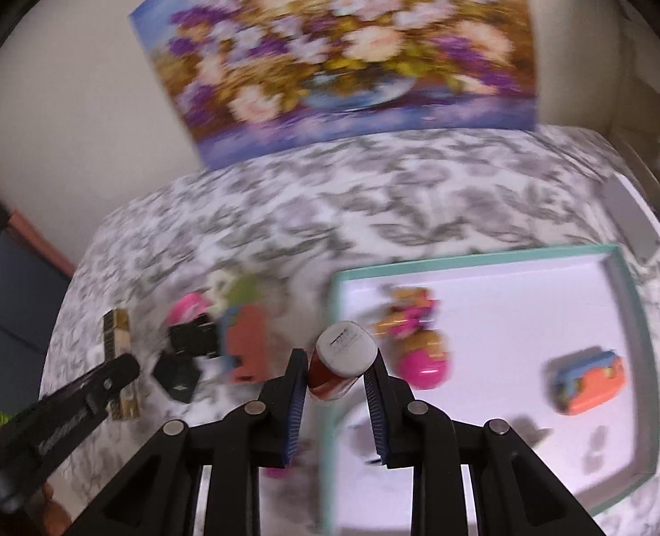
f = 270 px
The red-and-white tube at column 339, row 360 has a depth from the camera of 9 cm.
The flower painting at column 341, row 56 has a depth from the camera of 30 cm.
The tray at column 474, row 263 has a depth from the camera of 21 cm.
Pixel column 363, row 222 has a depth from the camera of 29 cm.
Pixel column 239, row 307 has a depth from the camera of 23 cm.
Pixel column 368, row 447 has a depth from the camera of 17 cm.
Comparing pixel column 293, row 152 with pixel column 237, row 307, the object at greater depth is pixel column 293, row 152.
The camera's distance to pixel column 288, row 133 comes out to 41 cm.
